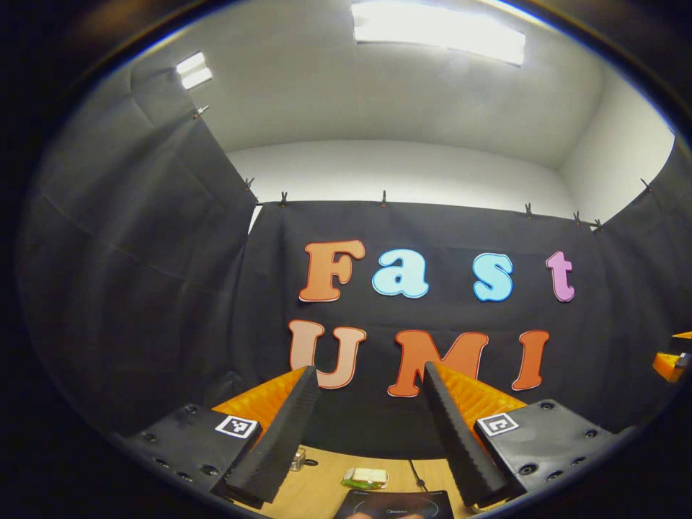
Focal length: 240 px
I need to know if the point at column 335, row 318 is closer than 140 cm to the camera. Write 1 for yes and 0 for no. 1
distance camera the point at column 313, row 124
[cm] Looks like 193.4 cm.
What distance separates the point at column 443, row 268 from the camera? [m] Maybe 0.814 m.
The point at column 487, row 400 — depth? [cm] About 7.4 cm.
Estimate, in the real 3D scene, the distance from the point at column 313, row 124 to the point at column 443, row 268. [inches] Estimated: 81.3 in.
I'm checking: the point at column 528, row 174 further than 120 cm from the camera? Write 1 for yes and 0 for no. 1
